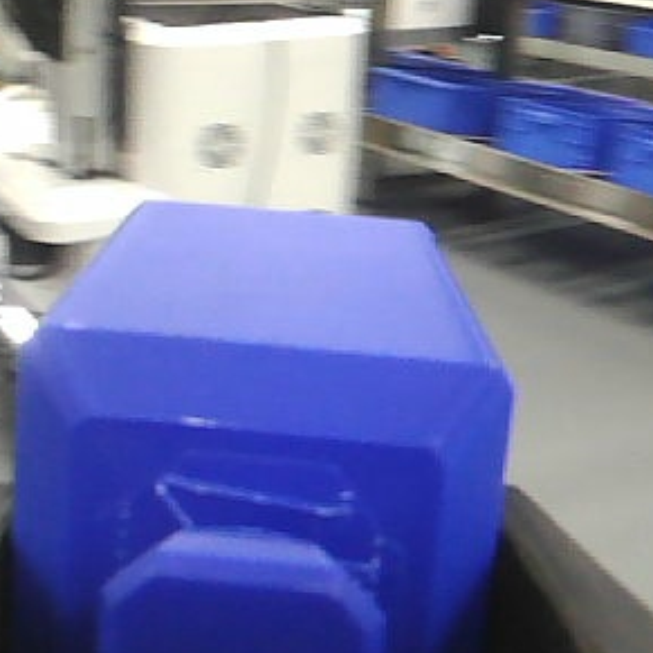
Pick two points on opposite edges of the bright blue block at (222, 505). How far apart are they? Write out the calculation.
Real span: about 4.7 cm
Edge pixels: (14, 490), (502, 527)
Span in pixels = sqrt((502 - 14)^2 + (527 - 490)^2) = 489 px
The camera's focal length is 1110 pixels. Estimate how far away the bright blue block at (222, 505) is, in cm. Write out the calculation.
Distance = focal length * real span / span in pixels = 1110 * 4.7 / 489 = 10.7 cm
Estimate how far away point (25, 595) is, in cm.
10.7
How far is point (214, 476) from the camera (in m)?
0.10
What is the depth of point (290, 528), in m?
0.10
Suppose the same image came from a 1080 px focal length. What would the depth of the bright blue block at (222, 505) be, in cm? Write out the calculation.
Distance = focal length * real span / span in pixels = 1080 * 4.7 / 489 = 10.4 cm
